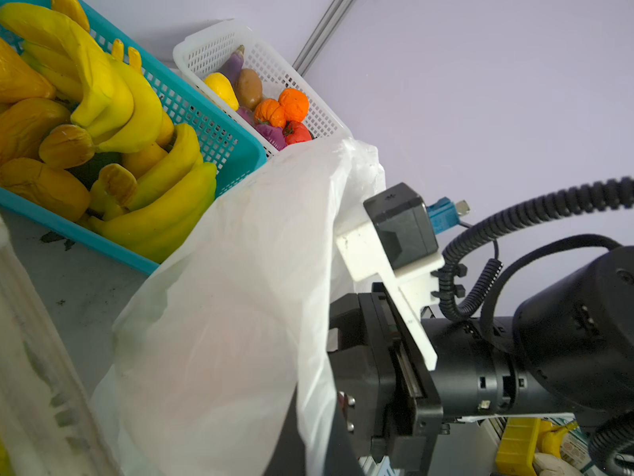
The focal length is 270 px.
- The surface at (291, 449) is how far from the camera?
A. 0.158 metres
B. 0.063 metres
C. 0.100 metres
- B. 0.063 metres
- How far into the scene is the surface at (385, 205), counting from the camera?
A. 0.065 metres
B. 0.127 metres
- B. 0.127 metres
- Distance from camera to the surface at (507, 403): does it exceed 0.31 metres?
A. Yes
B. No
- B. No
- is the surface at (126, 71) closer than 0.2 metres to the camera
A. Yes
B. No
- B. No
